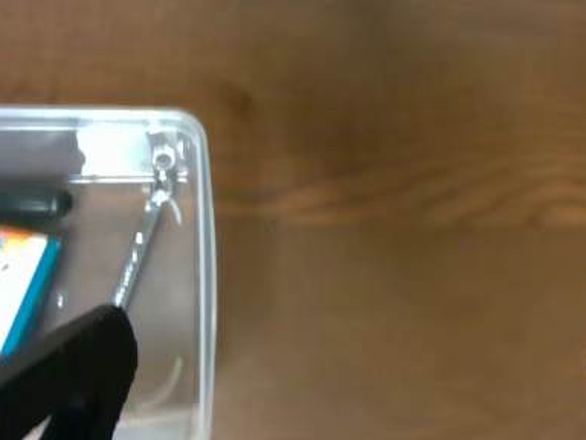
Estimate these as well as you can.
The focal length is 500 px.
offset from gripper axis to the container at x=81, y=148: 6.6 inches to the left; 1.8 inches down
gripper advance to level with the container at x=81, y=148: 7.9 inches
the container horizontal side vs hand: Left
